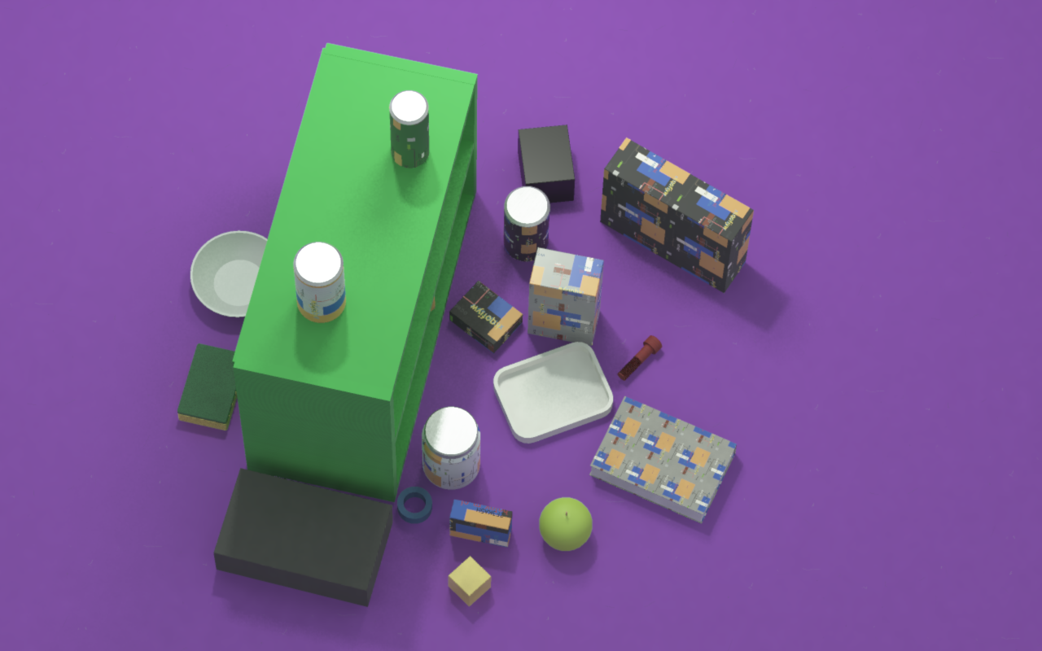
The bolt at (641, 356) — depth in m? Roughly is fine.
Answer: 5.3 meters
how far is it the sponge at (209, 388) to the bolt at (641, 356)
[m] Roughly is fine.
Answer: 0.6 meters
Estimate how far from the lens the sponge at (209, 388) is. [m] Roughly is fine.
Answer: 5.2 meters
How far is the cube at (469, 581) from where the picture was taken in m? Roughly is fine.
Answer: 5.1 meters
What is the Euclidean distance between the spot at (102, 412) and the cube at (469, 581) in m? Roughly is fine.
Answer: 0.6 meters
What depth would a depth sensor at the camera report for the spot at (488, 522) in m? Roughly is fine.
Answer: 5.1 meters
